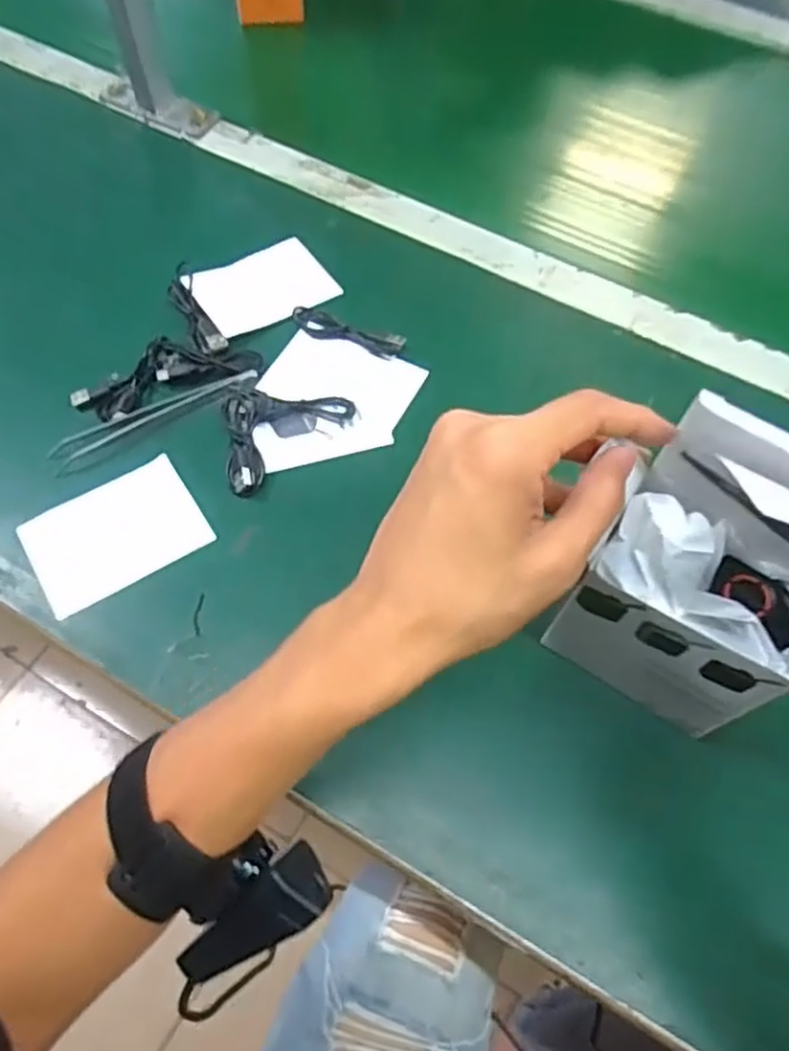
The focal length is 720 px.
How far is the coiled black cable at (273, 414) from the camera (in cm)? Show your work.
Edge pixels: (232, 492), (351, 401)
True size ~ 9.8 cm
Apparent size = sqrt((351 - 232)**2 + (492 - 401)**2) = 150 px
Distance from the camera = focal length * true size / apparent size = 720 * 9.8 / 150 = 47.0 cm
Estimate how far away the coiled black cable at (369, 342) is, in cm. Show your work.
Edge pixels: (292, 316), (402, 352)
True size ~ 8.4 cm
Apparent size = sqrt((402 - 292)**2 + (352 - 316)**2) = 116 px
Distance from the camera = focal length * true size / apparent size = 720 * 8.4 / 116 = 52.1 cm
